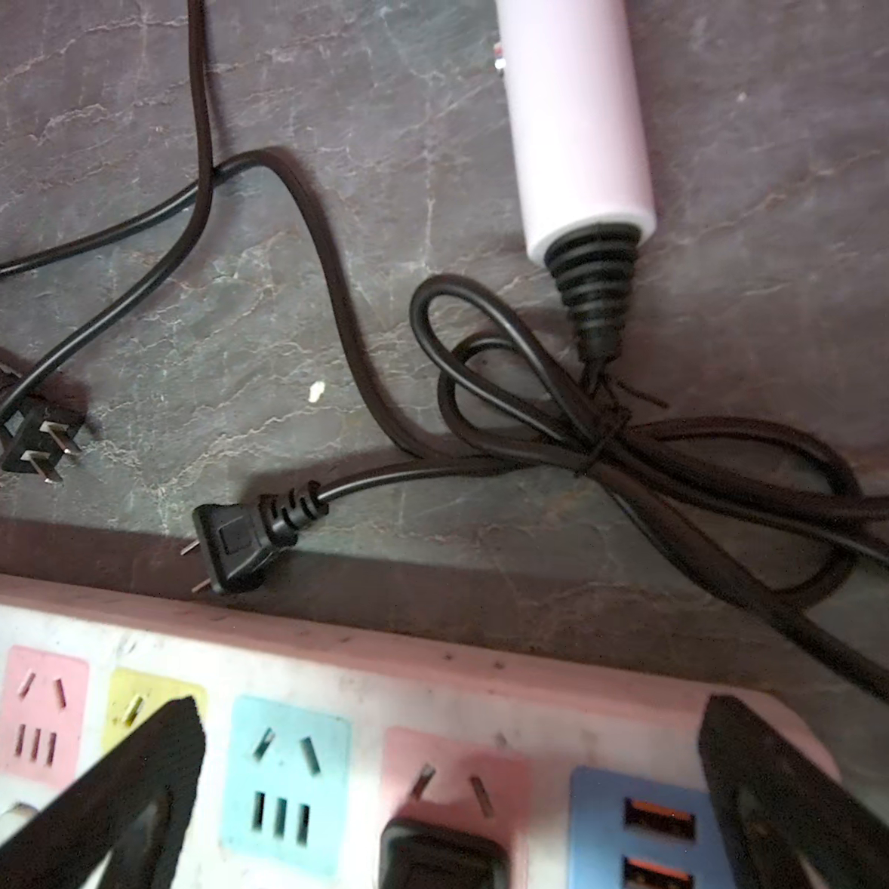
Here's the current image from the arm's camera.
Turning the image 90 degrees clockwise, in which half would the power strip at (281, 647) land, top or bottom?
top
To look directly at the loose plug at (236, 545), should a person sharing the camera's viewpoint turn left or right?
left
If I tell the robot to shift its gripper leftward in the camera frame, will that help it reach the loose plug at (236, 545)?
yes
